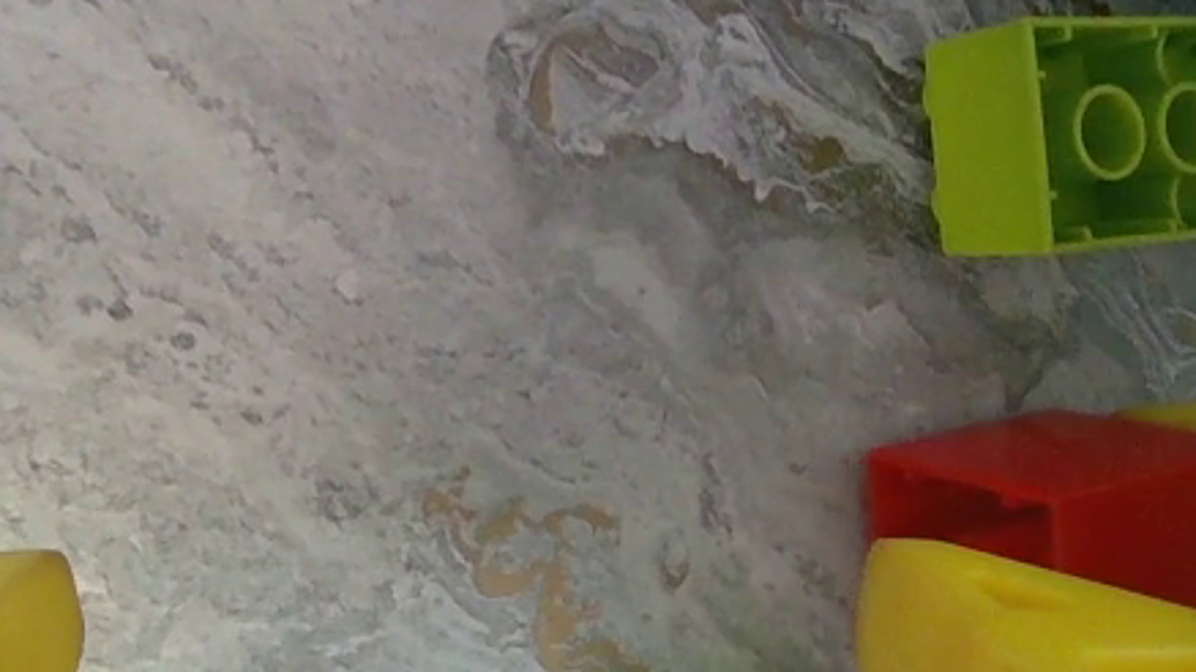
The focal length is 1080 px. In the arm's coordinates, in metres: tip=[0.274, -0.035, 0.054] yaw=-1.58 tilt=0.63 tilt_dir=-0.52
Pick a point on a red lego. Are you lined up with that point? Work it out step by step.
Red lego: at (1129, 504)
Spot straight below the gripper: (349, 517)
Gap right in the picture ≈ 0.088 m
Gap up in the picture ≈ 0.002 m
Picture right, in the arm's axes = (cos(yaw), sin(yaw)) = (cos(-1.58), sin(-1.58)) = (-0.009, -1.000)
Picture up, in the arm's axes = (-sin(yaw), cos(yaw)) = (1.000, -0.009)
Move = gap right × picture right + gap up × picture up = 0.088 × (-0.009, -1.000) + 0.002 × (1.000, -0.009) = (0.001, -0.088) m
Target = tip + move = (0.274, -0.035) + (0.001, -0.088) = (0.275, -0.123) m
Distance to move = √(0.001² + (-0.088)²) = 0.088 m
Lined up (within 0.02 m)? 0.088 ≥ 0.02, so no
